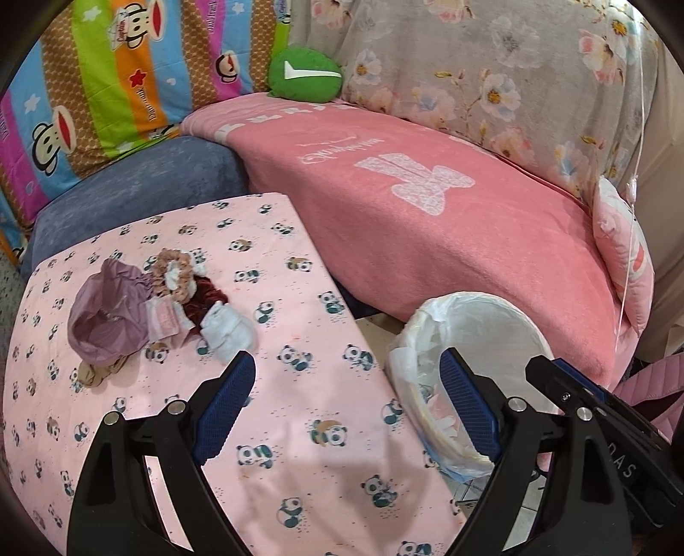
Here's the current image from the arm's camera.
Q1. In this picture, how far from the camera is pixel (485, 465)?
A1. About 19.2 centimetres from the camera.

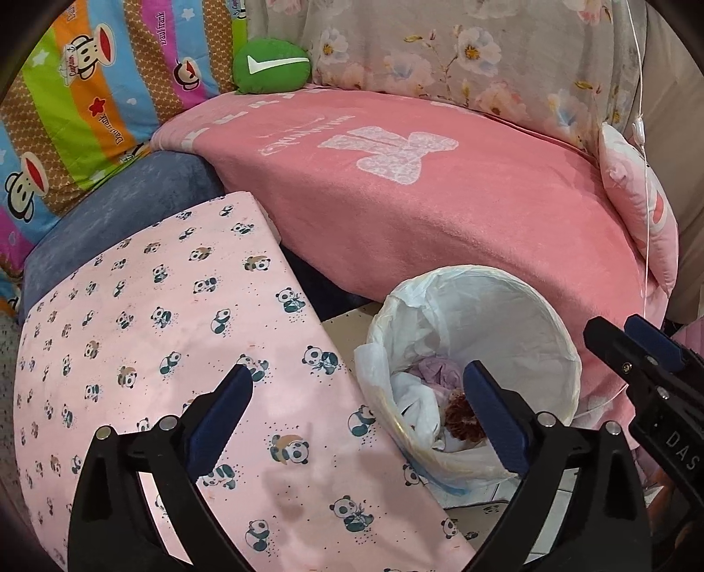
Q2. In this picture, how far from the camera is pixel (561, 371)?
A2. About 24.4 centimetres from the camera.

